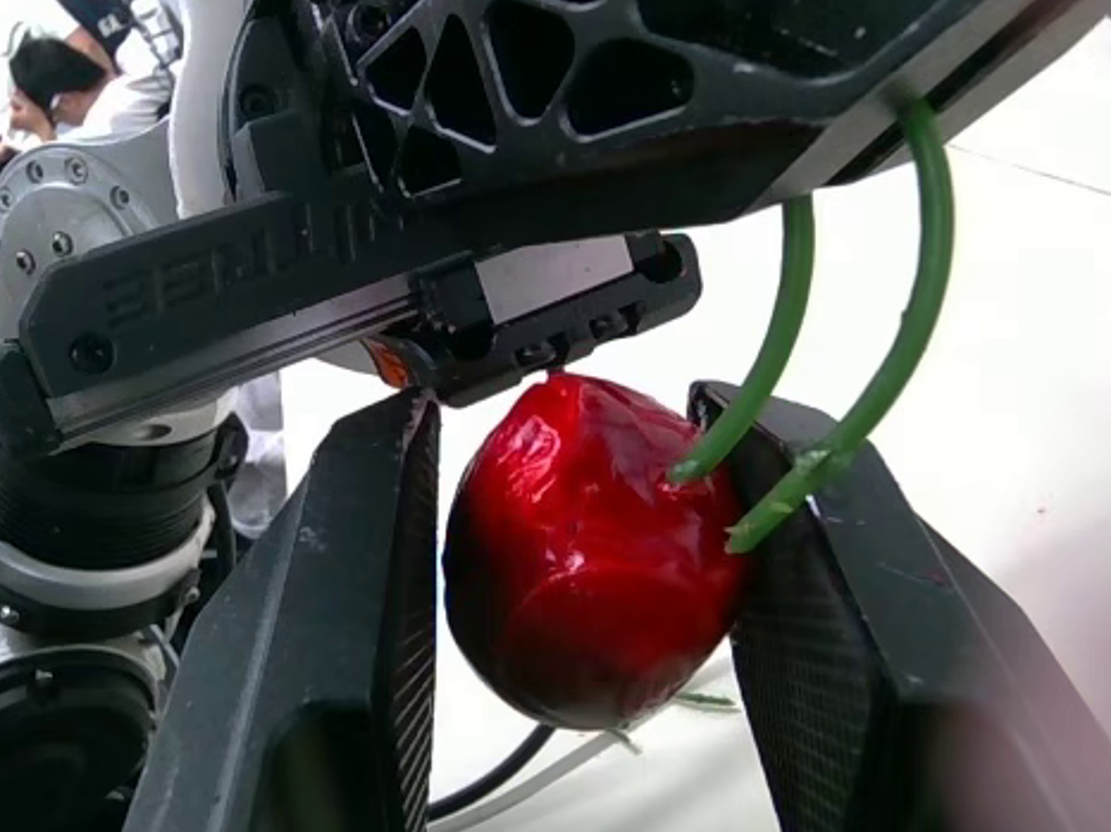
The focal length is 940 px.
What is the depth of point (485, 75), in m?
0.07
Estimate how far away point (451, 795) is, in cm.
30.3
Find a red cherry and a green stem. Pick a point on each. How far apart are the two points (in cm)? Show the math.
Red cherry: at (592, 575), depth ≈ 7.1 cm
Green stem: at (826, 458), depth ≈ 6.8 cm
Difference in the image plane ≈ 1.9 cm
Depth difference = 7.1 - 6.8 = 0.3 cm
Straight-line distance = √(difference in the image plane² + depth difference²) = √(1.9² + 0.3²) = 1.9 cm
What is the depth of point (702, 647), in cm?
7.4
